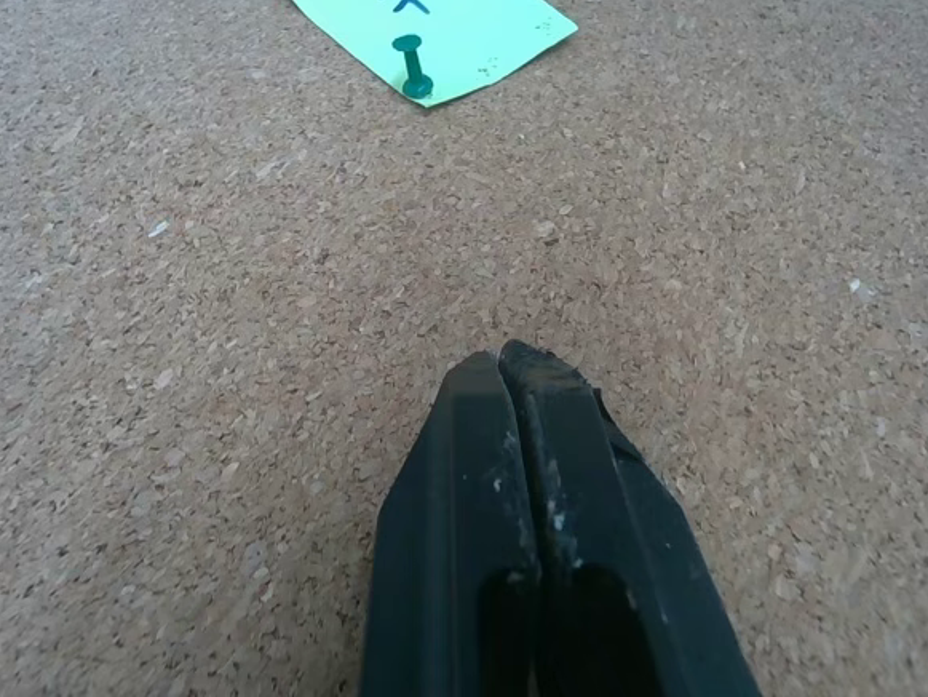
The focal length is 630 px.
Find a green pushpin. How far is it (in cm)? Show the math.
Pixel: (416, 88)
Edge pixels: (407, 36), (420, 99)
Apparent size = √((420 − 407)² + (99 − 36)²) = 64 px
True size ≈ 1.4 cm
Depth = focal length × true size ÷ apparent size = 630 × 1.4 ÷ 64 = 13.8 cm
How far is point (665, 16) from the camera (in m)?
0.168
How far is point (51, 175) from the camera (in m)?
0.138
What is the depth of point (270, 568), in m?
0.090
